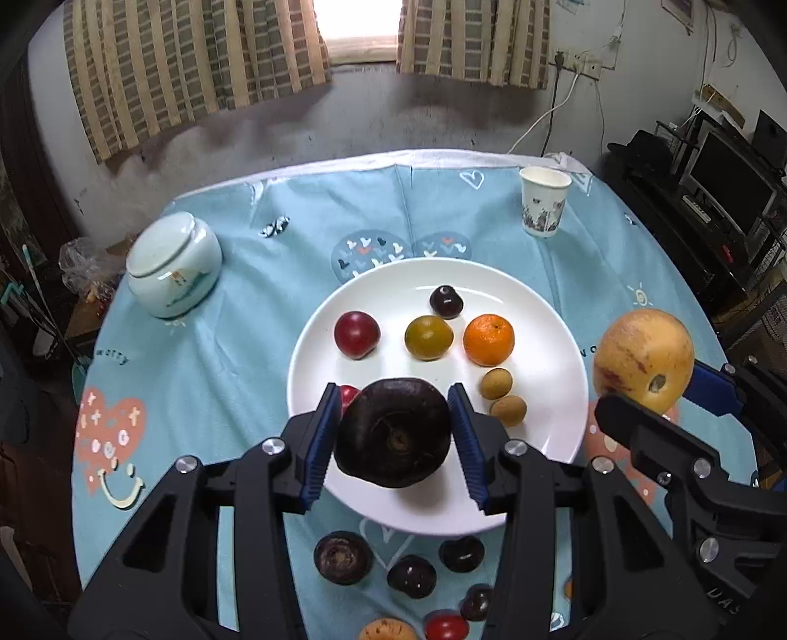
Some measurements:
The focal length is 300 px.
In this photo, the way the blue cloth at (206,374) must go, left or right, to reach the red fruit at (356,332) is right.
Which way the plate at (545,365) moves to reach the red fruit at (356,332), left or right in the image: left.
